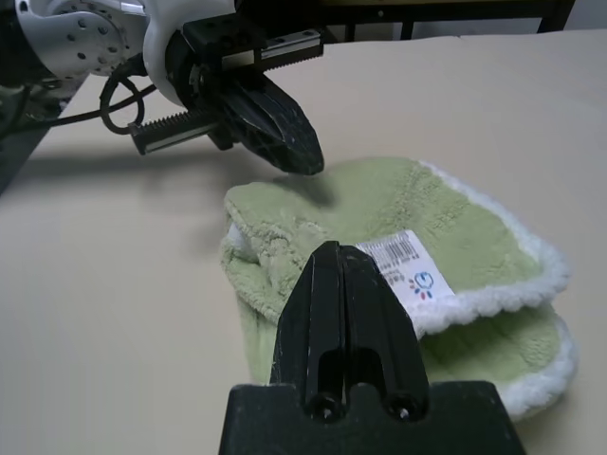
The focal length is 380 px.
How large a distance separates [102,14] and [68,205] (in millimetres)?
136

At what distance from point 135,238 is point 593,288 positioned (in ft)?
0.914

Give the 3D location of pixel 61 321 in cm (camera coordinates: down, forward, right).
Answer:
(4.6, 18.4, -12.0)

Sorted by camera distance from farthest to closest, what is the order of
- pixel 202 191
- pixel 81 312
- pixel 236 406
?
pixel 202 191 > pixel 81 312 > pixel 236 406

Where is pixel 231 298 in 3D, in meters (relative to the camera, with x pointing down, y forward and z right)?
(0.037, 0.200, -0.036)

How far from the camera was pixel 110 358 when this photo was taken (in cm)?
17.0

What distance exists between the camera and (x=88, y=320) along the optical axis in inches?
7.28

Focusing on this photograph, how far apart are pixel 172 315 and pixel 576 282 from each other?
0.764 ft

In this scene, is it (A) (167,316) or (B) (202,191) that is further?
(B) (202,191)

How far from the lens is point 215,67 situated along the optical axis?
0.720 ft

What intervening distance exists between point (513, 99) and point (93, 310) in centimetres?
49.2

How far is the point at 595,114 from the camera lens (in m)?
0.425

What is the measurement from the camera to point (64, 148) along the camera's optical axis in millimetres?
312

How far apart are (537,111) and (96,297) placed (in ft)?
1.564

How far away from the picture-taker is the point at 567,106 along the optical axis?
0.439m

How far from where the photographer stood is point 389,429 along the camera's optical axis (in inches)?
2.21

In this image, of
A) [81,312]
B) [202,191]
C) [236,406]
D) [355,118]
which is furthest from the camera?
[355,118]

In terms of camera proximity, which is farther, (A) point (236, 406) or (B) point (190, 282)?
(B) point (190, 282)

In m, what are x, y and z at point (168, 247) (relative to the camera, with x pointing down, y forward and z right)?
(0.011, 0.227, -0.080)

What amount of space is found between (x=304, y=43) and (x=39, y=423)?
0.261m

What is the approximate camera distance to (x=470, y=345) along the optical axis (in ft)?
0.477

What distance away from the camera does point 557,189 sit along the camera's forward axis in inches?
11.72

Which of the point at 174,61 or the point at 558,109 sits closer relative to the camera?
the point at 174,61
